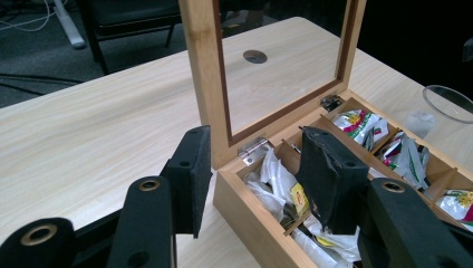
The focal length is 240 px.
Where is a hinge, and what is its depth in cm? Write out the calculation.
Pixel: (253, 150)
Endpoints: (250, 143), (260, 159)
Size in pixels = √((260 − 250)² + (159 − 143)²) = 19 px
Actual size ≈ 1.9 cm
Depth = focal length × actual size ÷ size in pixels = 240 × 1.9 ÷ 19 = 24.0 cm
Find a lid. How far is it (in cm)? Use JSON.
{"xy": [267, 70], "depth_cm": 23.1}
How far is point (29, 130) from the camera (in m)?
0.312
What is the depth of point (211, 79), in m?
0.179
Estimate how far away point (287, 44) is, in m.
0.234
